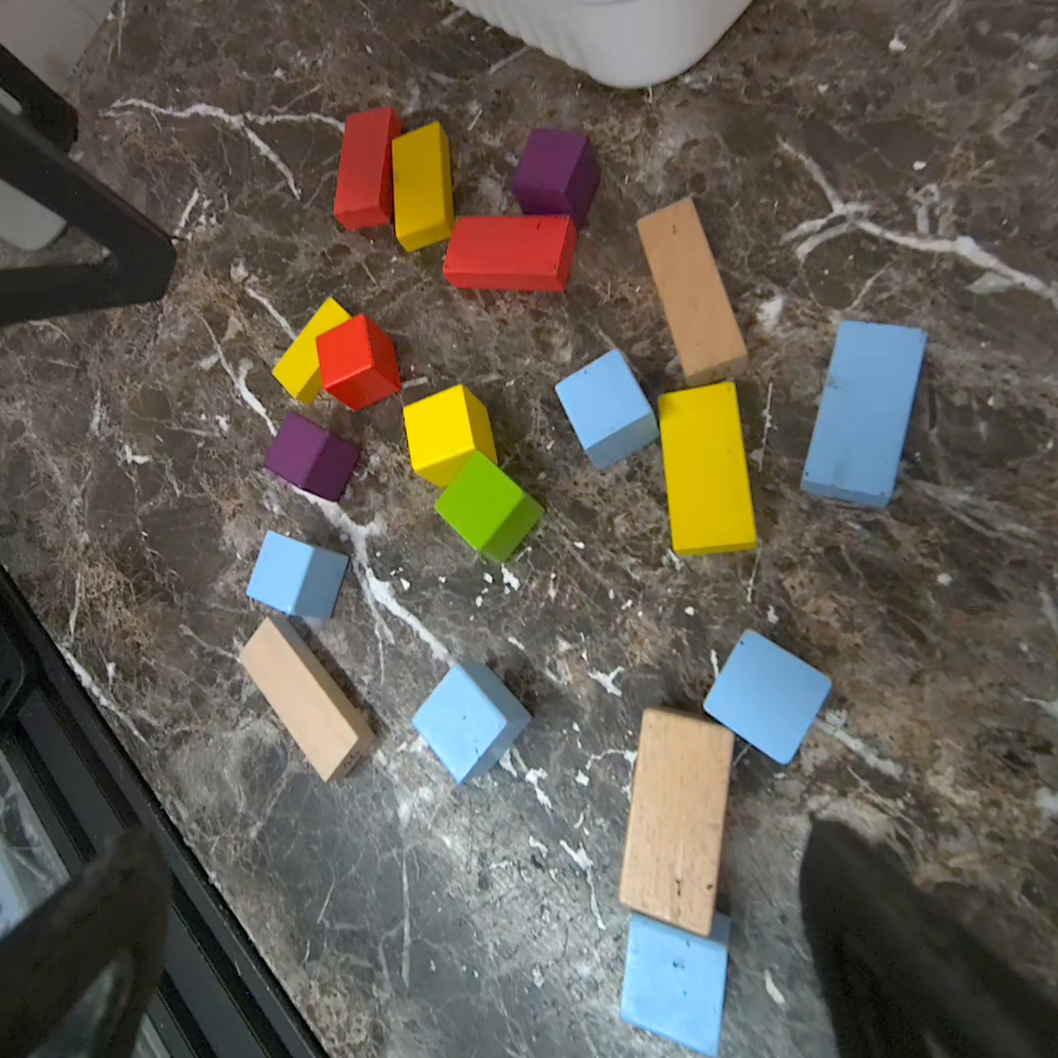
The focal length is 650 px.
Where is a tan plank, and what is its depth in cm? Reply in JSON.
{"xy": [680, 775], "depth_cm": 21.6}
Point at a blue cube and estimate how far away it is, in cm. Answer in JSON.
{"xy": [468, 723], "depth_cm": 24.7}
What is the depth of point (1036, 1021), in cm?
6.0
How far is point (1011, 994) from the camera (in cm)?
6.3
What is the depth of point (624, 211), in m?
0.307
